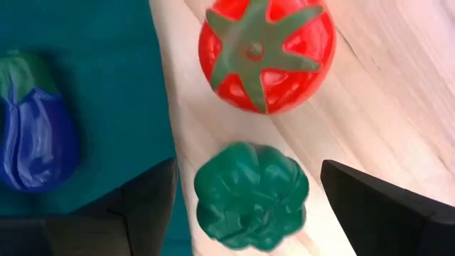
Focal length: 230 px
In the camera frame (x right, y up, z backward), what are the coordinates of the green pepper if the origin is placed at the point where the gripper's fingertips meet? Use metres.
[-0.001, -0.007, 0.019]
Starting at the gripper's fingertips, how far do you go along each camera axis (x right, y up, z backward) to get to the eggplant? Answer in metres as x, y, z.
[-0.111, 0.016, -0.011]
